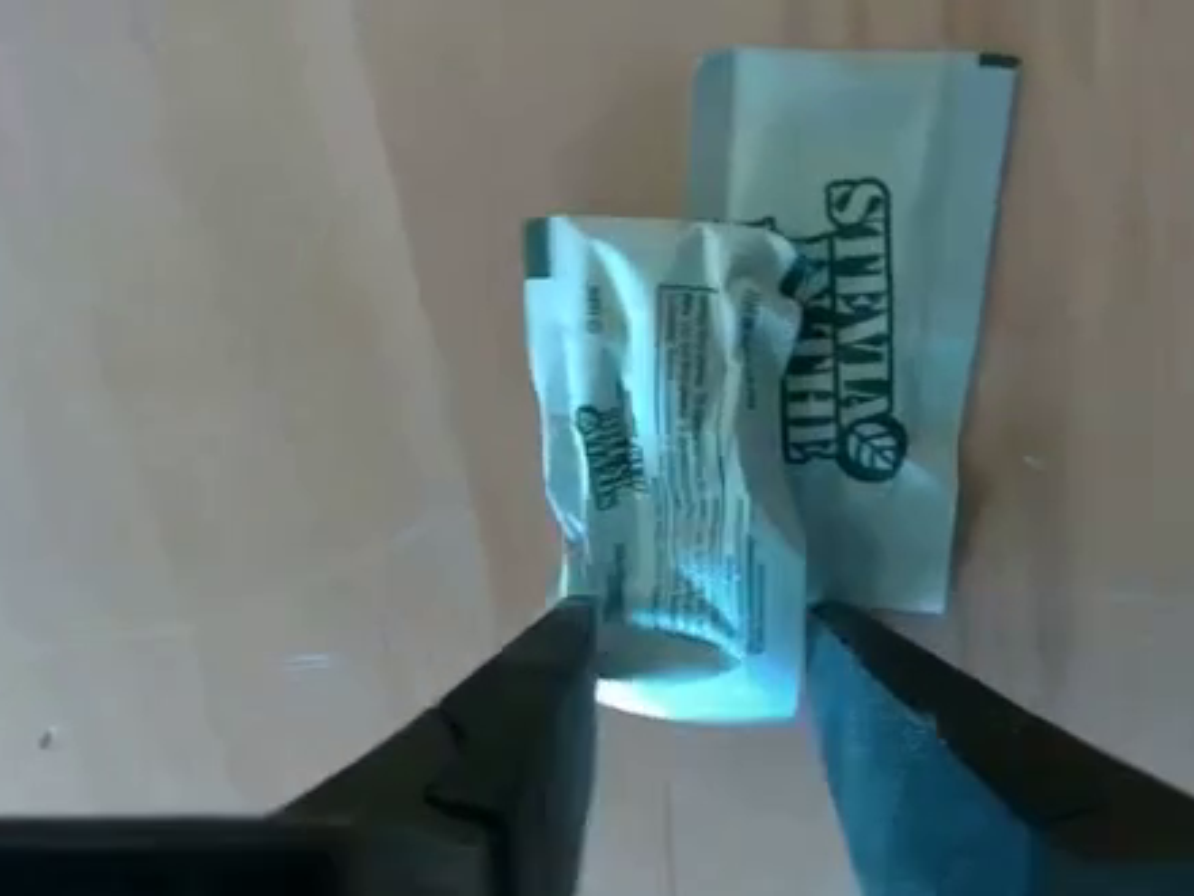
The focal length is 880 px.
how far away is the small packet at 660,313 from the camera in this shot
around 3.4 in

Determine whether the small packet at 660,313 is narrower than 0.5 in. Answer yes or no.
no

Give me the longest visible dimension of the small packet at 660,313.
around 2.1 in

